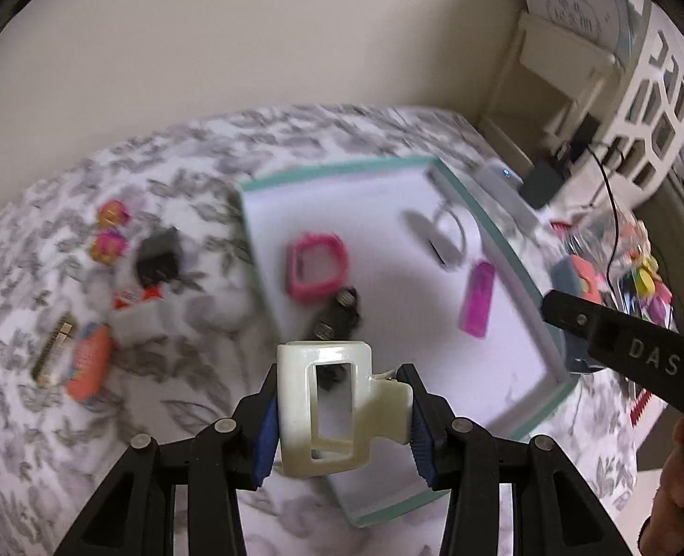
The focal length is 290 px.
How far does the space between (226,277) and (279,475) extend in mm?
161

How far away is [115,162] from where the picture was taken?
1.026 feet

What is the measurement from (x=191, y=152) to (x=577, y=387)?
532mm

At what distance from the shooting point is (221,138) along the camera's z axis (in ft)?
1.120

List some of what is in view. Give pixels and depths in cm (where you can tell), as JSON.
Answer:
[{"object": "orange case", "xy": [89, 362]}, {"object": "black adapter", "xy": [158, 254], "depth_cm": 18.7}]

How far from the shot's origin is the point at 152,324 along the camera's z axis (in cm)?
16.5

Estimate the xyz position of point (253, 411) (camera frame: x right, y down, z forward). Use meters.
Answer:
(-0.028, 0.042, 0.082)

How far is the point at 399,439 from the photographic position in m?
0.090

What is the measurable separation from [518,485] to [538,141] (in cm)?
81.3

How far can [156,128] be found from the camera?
14.05 inches

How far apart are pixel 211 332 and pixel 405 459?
6.75 inches

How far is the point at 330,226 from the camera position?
0.882 feet

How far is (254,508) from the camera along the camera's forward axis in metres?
0.141

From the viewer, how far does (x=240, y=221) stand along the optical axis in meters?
0.265

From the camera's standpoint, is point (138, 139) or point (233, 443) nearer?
point (233, 443)

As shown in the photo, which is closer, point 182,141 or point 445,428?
point 445,428

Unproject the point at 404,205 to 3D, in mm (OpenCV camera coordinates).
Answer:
(66, -77, 296)

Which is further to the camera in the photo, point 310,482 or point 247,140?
point 247,140
